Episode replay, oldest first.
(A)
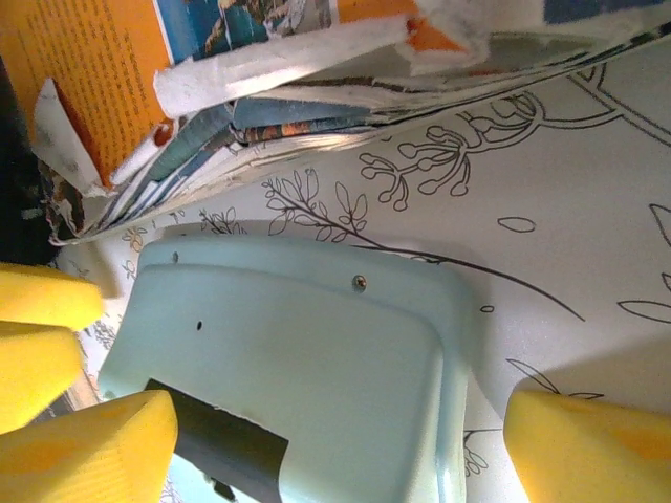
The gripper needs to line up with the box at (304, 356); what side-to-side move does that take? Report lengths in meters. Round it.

left by 0.01 metres

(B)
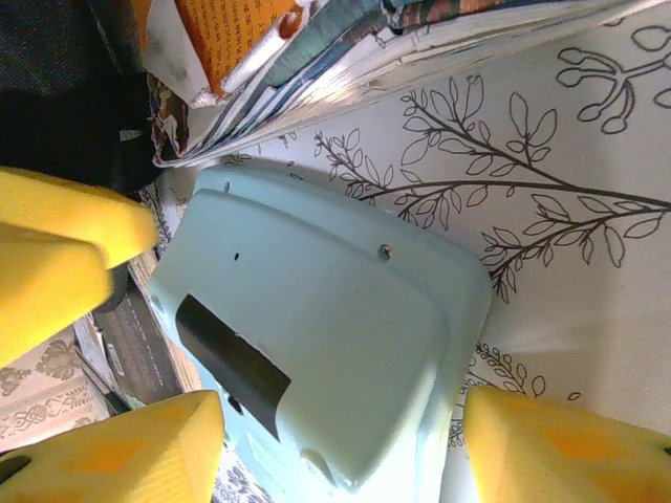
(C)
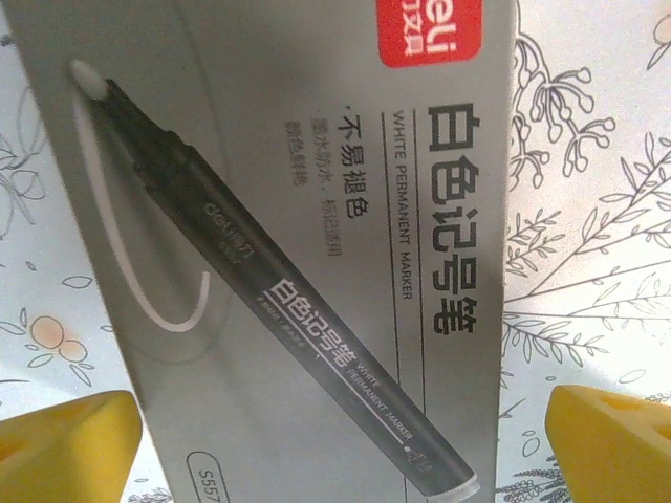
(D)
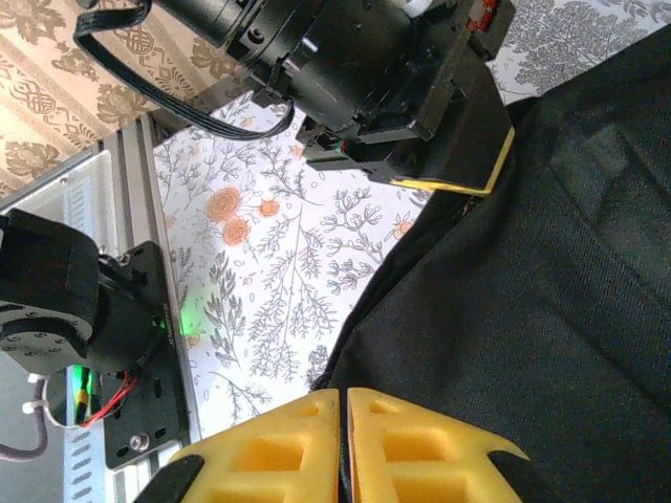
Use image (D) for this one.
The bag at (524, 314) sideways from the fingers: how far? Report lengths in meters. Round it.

right by 0.09 metres

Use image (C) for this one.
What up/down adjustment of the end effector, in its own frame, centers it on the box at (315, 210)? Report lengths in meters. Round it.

up by 0.05 metres

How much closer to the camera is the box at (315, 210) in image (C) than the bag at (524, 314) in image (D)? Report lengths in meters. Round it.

0.11 metres

